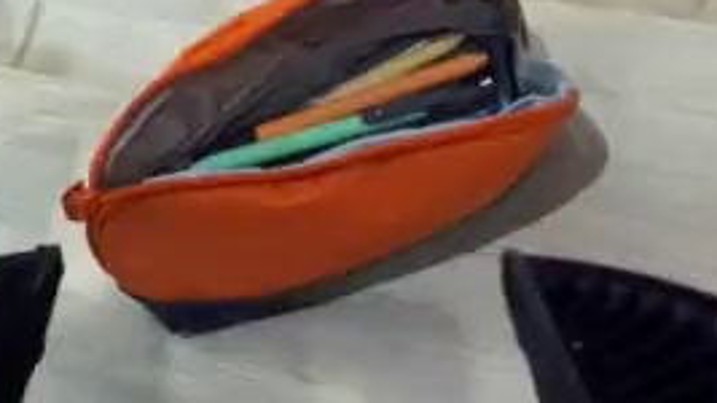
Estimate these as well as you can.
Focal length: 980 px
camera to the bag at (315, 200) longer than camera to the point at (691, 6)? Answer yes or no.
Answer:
no
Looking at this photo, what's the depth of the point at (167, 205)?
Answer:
It's roughly 42.5 centimetres from the lens.
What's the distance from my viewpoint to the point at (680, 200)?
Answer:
The point at (680, 200) sits about 44.9 centimetres away.
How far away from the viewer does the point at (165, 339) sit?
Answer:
The point at (165, 339) sits about 48.7 centimetres away.
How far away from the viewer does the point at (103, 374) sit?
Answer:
Estimated at 48.9 centimetres.
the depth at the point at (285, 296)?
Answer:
47.9 centimetres, roughly.
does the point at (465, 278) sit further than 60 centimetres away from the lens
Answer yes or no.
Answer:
no
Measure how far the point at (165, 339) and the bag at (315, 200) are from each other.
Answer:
They're about 13.0 centimetres apart.
